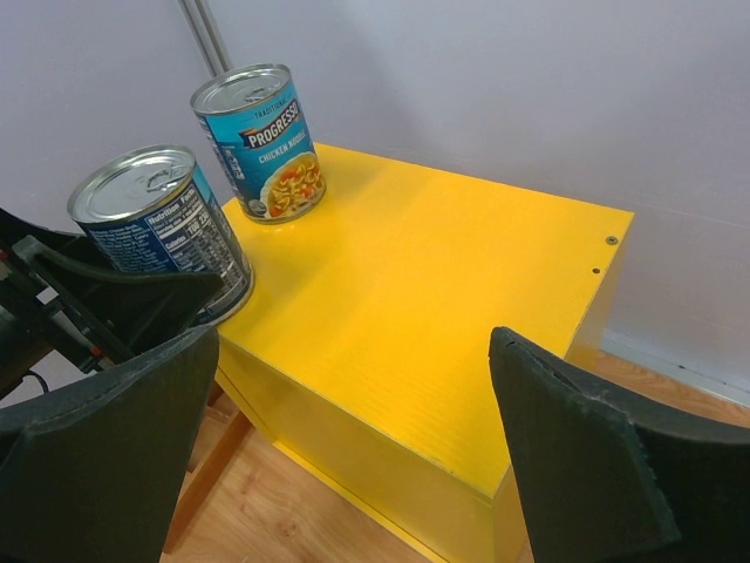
Input: Considering the location of the Progresso Chicken Noodle can @ (249, 112), what displacement along the camera's left/right, up/down and forward/back would the silver-topped can @ (147, 208) need to reach it? [centimeters]
Output: right by 4.1 centimeters; up by 8.4 centimeters; forward by 7.3 centimeters
Input: Is the Progresso Chicken Noodle can @ (249, 112) less than 10 centimeters wide? (yes/no)
Output: yes
